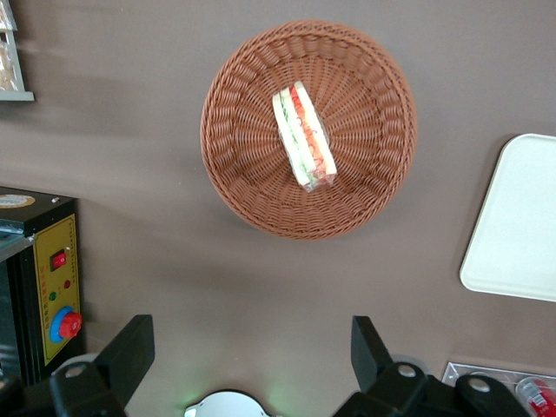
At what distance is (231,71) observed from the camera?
0.438 m

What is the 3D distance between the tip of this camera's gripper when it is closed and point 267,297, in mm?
452

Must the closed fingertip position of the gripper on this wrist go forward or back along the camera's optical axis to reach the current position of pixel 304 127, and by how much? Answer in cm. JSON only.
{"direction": "forward", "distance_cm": 26.8}

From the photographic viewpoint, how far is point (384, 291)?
1.937 feet

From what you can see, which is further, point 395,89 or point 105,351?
point 395,89

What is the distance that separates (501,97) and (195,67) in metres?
0.444

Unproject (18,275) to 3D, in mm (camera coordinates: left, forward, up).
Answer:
(357, 457, -86)

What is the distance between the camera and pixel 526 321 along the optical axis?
59.7cm

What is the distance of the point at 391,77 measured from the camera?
428 mm

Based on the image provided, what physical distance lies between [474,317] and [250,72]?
56.1 centimetres

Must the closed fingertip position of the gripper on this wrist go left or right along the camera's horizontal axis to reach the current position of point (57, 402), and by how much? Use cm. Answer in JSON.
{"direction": "left", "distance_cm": 4.8}

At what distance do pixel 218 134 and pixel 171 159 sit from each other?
0.101 metres

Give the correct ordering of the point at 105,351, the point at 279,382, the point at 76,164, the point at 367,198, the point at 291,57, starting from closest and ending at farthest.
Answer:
1. the point at 105,351
2. the point at 291,57
3. the point at 367,198
4. the point at 76,164
5. the point at 279,382

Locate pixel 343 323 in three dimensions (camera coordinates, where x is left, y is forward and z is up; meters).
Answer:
(-0.116, 0.615, -0.202)

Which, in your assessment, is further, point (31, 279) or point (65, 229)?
point (65, 229)

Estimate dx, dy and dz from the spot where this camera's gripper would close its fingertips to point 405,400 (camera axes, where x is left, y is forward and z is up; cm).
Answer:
(-4.6, -7.3, 0.2)

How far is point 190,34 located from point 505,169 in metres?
0.506

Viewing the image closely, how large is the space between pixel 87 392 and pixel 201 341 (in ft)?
1.929

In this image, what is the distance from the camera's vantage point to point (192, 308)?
0.618 m

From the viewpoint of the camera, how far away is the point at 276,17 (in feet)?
1.515

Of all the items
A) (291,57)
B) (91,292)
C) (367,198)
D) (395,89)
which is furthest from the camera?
(91,292)

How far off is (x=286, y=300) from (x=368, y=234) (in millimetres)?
187

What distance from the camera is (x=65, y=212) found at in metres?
0.527

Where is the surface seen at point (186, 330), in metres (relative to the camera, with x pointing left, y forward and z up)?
(0.178, 0.634, -0.222)

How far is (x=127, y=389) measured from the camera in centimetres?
12.3

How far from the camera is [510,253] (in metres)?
0.554
